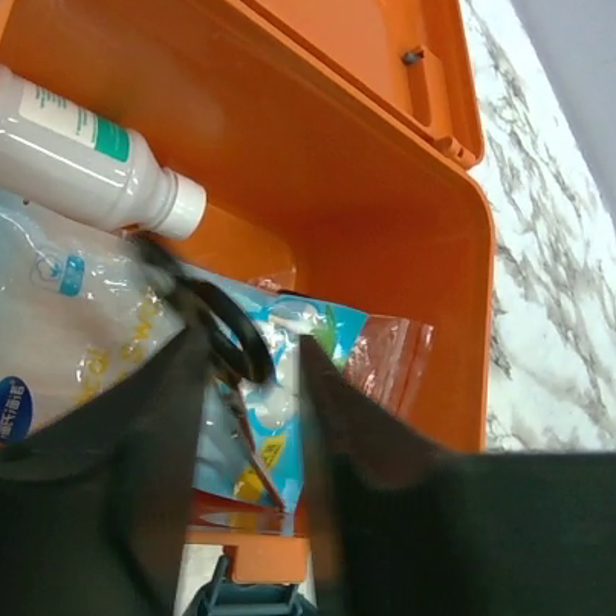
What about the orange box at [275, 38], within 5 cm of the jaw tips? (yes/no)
no
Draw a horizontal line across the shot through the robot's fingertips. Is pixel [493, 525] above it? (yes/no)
no
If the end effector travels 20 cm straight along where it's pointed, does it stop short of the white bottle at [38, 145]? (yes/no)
no
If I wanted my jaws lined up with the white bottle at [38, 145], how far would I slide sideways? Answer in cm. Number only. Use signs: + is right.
-7.8
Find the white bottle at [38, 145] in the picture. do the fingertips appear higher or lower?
lower
